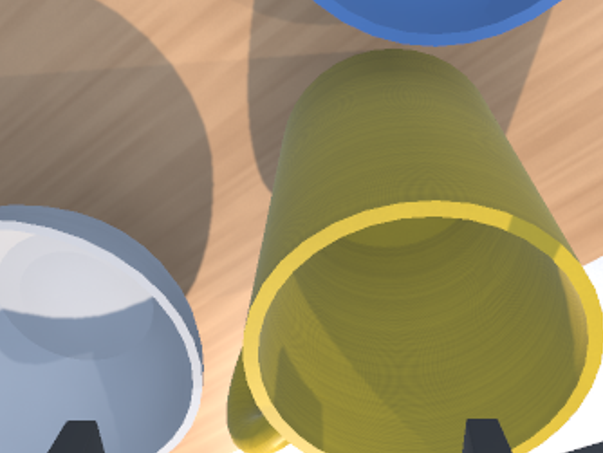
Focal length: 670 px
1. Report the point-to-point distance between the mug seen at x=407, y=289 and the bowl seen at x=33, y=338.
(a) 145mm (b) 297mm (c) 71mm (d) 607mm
a
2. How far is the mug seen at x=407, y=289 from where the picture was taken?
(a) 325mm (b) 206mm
b
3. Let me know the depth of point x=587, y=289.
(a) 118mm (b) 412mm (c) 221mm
a
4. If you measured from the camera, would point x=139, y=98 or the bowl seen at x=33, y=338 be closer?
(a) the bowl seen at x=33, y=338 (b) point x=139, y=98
b
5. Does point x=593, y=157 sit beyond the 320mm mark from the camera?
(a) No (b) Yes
a
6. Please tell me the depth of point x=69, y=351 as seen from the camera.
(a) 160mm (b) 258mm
b
